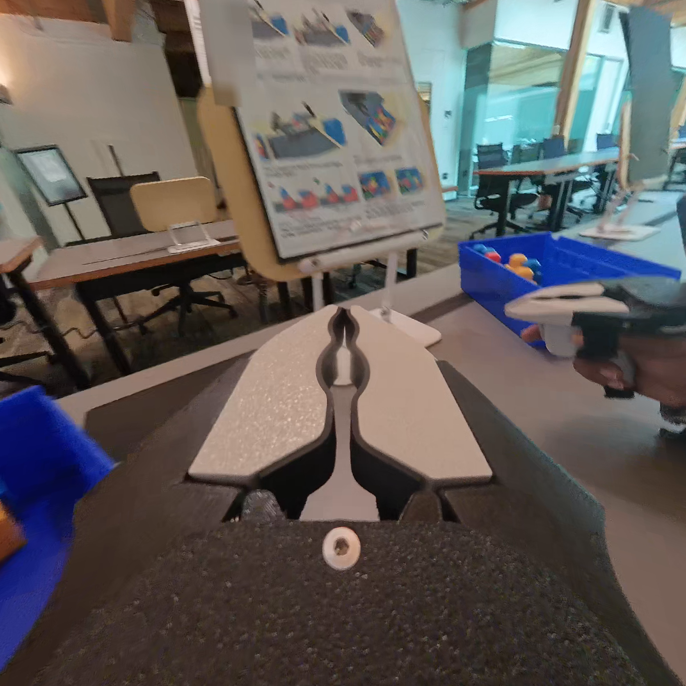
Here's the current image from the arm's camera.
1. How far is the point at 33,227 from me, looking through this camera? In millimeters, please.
around 4057mm
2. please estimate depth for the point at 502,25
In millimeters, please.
around 4652mm
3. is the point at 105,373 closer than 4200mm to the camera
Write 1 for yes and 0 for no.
1
